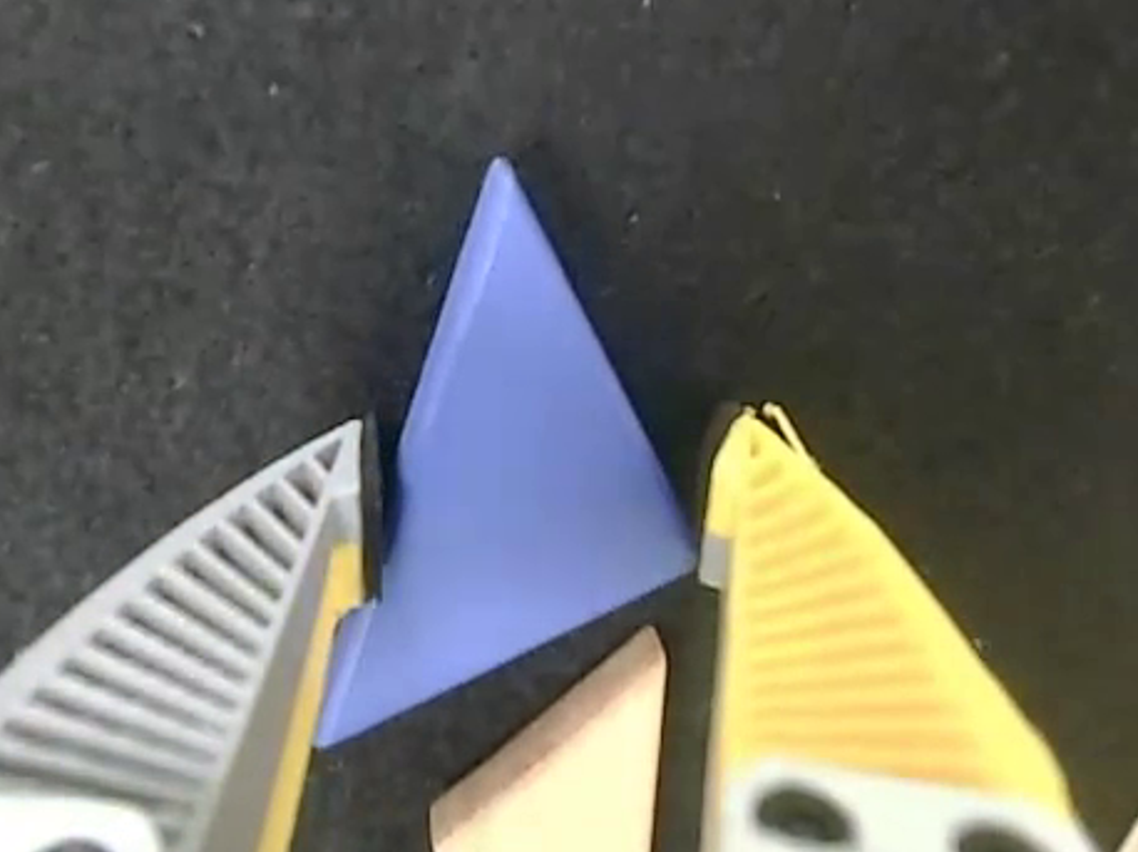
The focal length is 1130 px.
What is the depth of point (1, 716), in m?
0.084
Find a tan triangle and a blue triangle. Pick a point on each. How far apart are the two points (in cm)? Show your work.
Tan triangle: pixel (552, 815), depth ~ 12.5 cm
Blue triangle: pixel (542, 517), depth ~ 11.3 cm
Gap in the image plane ~ 3.5 cm
Depth gap = 12.5 - 11.3 = 1.2 cm
Total distance = sqrt(gap in the image plane**2 + depth gap**2) = sqrt(3.5**2 + 1.2**2) = 3.7 cm
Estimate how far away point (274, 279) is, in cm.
10.6
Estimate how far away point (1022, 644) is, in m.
0.121
